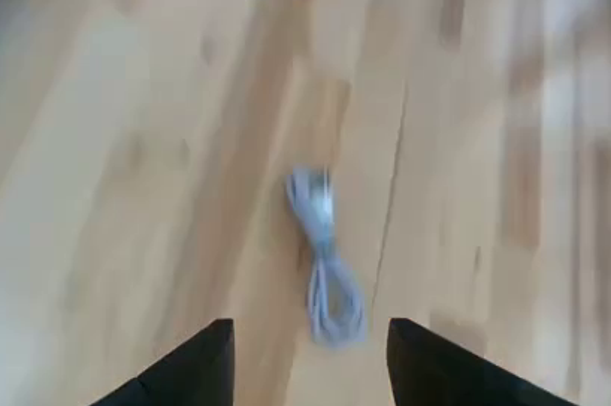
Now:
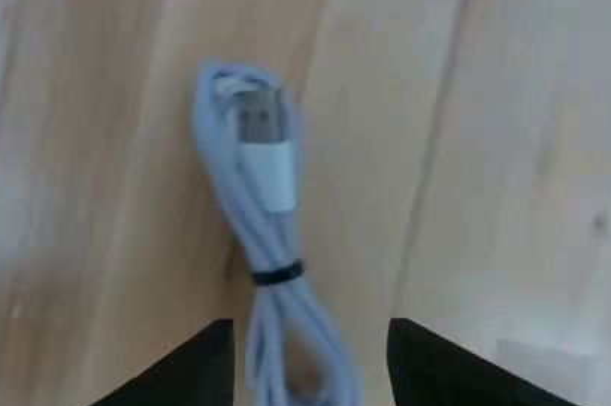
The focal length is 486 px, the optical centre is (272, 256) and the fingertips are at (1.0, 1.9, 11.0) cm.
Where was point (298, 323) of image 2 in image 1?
[336, 271]
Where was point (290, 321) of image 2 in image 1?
[331, 271]
